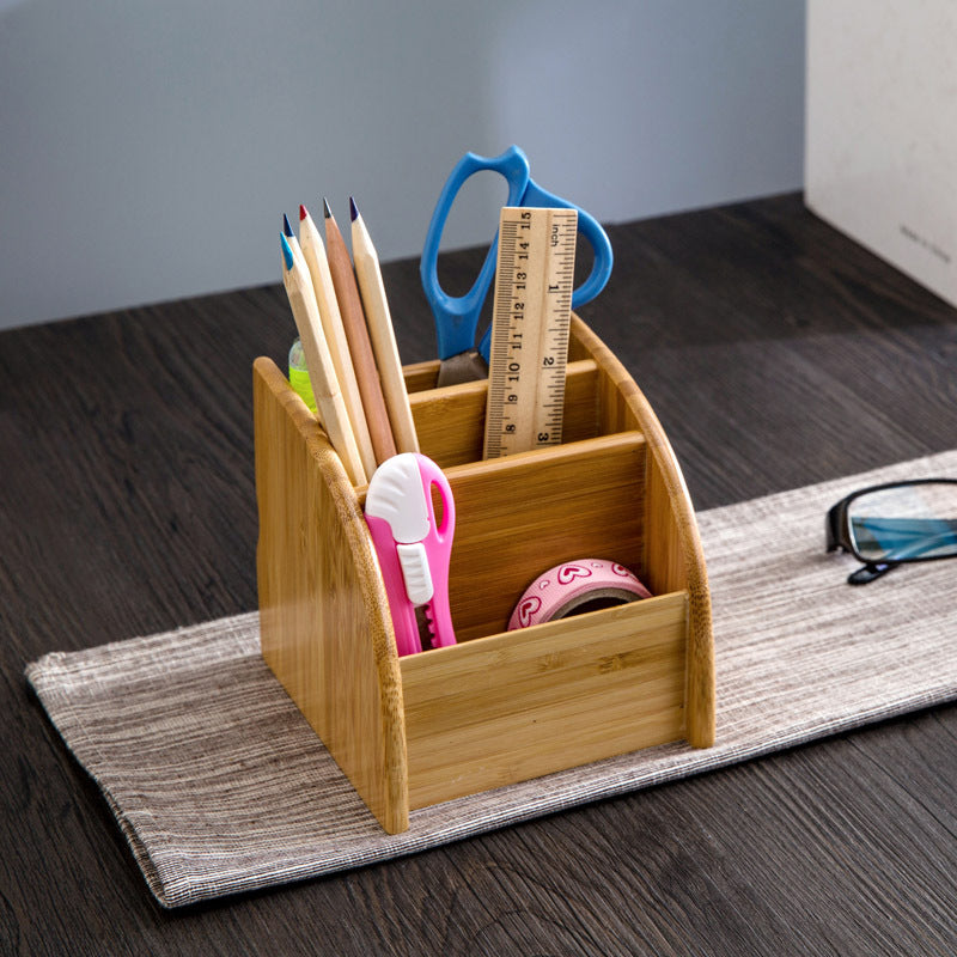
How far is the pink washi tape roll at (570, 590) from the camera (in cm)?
120.8
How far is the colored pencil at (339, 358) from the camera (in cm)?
116.9
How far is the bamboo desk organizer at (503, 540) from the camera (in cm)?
120.1
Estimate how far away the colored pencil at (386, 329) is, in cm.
117.7
